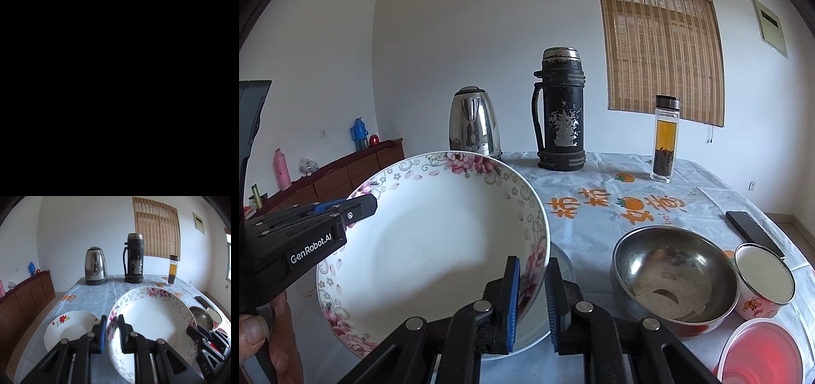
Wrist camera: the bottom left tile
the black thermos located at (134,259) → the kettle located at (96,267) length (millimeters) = 242
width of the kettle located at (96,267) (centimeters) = 14
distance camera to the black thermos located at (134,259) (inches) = 20
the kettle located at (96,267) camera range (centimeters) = 53
